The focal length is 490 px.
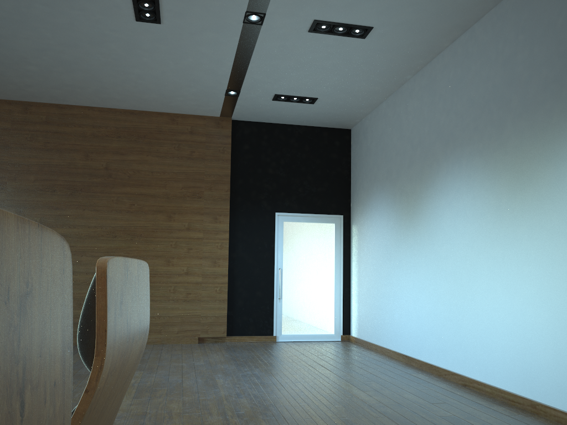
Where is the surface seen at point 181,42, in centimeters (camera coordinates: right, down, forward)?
(-116, -219, 556)

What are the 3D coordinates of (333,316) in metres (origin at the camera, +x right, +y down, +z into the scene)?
(0.85, 1.40, 8.40)

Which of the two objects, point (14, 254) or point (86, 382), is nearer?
point (14, 254)

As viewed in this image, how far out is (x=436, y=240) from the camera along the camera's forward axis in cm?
568

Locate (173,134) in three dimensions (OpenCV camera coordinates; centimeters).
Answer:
(-179, -163, 797)

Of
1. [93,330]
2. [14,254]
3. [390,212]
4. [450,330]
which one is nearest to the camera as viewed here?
[14,254]

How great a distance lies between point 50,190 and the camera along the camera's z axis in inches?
296

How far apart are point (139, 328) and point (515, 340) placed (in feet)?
13.2

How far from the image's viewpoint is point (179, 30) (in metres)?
5.28

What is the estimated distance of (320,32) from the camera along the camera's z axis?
5265 millimetres

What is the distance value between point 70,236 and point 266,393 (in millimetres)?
4540

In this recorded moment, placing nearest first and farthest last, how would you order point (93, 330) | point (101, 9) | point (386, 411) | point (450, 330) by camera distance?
point (93, 330) < point (386, 411) < point (101, 9) < point (450, 330)

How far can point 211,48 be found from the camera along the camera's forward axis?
5.69 meters

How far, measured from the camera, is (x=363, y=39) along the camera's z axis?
17.8 feet

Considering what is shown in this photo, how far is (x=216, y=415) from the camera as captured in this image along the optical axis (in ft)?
12.5

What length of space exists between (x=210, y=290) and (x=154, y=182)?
195cm

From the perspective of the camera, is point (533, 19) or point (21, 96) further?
point (21, 96)

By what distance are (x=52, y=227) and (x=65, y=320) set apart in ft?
25.7

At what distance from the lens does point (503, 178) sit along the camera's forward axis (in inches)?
179

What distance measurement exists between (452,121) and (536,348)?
8.56 ft

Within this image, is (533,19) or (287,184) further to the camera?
(287,184)

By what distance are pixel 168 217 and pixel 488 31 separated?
5195 millimetres

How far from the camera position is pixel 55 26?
5237mm
